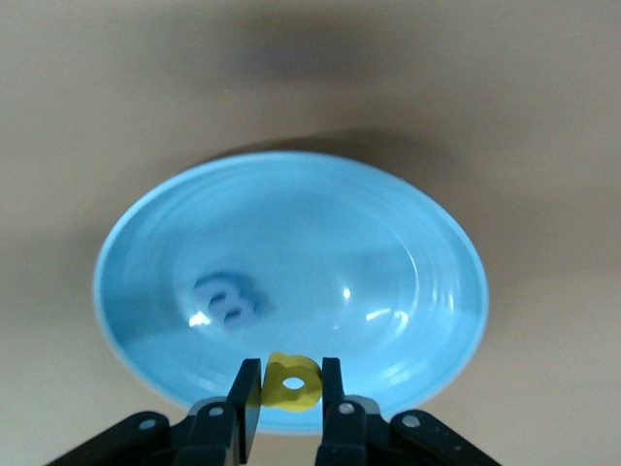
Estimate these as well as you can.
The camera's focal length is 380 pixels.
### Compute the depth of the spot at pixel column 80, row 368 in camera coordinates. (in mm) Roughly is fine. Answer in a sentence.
From the lens, the spot at pixel column 80, row 368 is about 251 mm away.

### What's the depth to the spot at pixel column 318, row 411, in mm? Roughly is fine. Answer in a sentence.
As far as I can tell, the spot at pixel column 318, row 411 is 249 mm from the camera.

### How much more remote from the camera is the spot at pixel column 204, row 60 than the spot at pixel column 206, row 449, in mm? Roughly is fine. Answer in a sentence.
The difference in camera distance, the spot at pixel column 204, row 60 minus the spot at pixel column 206, row 449, is 55 mm.

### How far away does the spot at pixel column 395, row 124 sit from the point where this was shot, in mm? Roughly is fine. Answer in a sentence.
The depth of the spot at pixel column 395, row 124 is 160 mm.

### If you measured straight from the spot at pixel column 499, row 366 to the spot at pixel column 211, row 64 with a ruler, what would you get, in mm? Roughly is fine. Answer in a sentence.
From the spot at pixel column 499, row 366 to the spot at pixel column 211, row 64 it is 249 mm.

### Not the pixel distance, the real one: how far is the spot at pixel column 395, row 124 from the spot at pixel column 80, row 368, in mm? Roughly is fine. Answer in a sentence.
The spot at pixel column 395, row 124 and the spot at pixel column 80, row 368 are 252 mm apart.

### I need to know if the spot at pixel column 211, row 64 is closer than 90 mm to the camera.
No.

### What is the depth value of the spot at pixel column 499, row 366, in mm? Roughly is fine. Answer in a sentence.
The z-distance from the camera to the spot at pixel column 499, row 366 is 250 mm.

